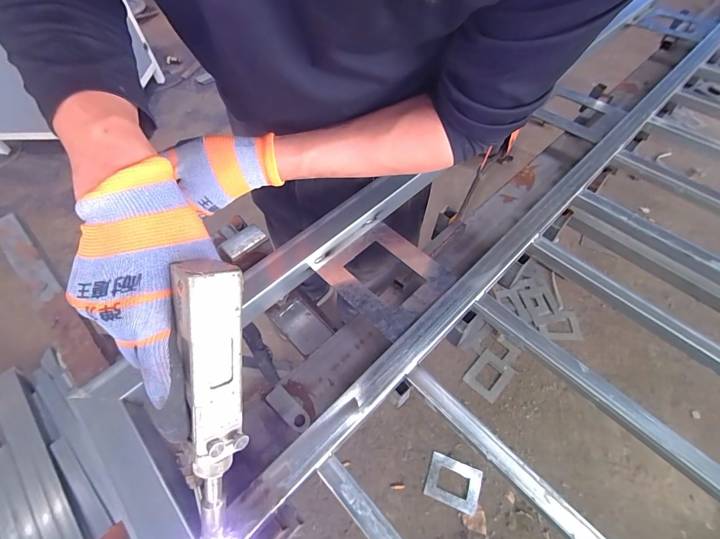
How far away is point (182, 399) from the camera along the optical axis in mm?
222

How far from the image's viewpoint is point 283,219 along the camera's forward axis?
2.237 ft

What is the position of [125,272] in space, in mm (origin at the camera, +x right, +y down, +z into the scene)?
(-145, 2, 210)

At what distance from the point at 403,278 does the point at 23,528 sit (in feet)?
4.102

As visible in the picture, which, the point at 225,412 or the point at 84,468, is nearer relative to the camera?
the point at 225,412

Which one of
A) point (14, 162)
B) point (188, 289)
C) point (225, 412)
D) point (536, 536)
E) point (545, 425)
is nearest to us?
point (188, 289)

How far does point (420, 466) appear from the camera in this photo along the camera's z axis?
3.432ft

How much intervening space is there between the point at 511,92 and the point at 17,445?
1.513 metres

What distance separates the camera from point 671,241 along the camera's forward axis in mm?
407

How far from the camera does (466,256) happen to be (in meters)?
0.500

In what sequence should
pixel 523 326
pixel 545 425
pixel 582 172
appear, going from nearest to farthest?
pixel 523 326
pixel 582 172
pixel 545 425

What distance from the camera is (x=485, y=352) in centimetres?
120.8

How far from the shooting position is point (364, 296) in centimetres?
41.4

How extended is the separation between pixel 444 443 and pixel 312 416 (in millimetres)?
838

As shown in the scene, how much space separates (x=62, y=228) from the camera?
1570mm

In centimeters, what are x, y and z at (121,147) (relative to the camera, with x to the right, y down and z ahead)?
(-16.4, -8.4, 23.4)

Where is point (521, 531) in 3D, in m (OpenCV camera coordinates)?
(0.450, 0.729, 0.948)

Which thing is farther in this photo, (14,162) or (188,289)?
(14,162)

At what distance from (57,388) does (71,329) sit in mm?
824

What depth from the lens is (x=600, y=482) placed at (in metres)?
1.035

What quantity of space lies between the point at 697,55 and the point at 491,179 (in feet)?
3.256

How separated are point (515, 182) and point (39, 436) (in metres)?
1.458

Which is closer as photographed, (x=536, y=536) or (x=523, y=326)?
(x=523, y=326)
